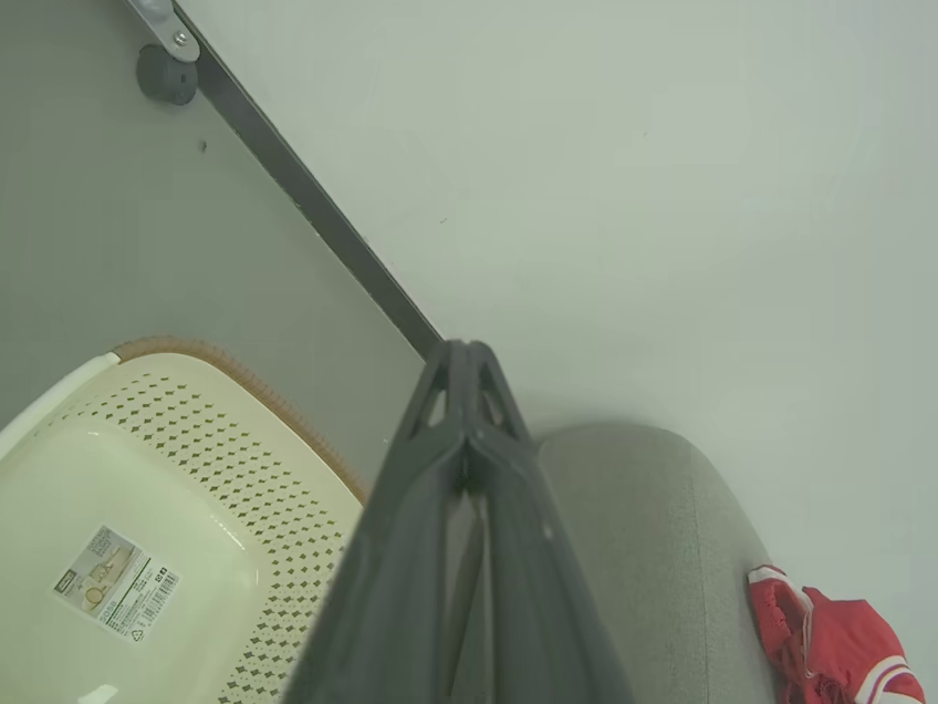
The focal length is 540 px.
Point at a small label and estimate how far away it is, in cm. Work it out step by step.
Pixel: (118, 585)
Endpoints: (77, 558), (161, 612)
Size in the image = √((161 - 77)² + (612 - 558)²) = 100 px
Actual size ≈ 8.1 cm
Depth = focal length × actual size / size in the image = 540 × 8.1 / 100 = 43.7 cm
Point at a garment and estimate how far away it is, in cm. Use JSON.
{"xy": [832, 645], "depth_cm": 53.0}
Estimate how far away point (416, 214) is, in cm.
68.4
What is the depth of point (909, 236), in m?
0.56
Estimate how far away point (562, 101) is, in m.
0.56
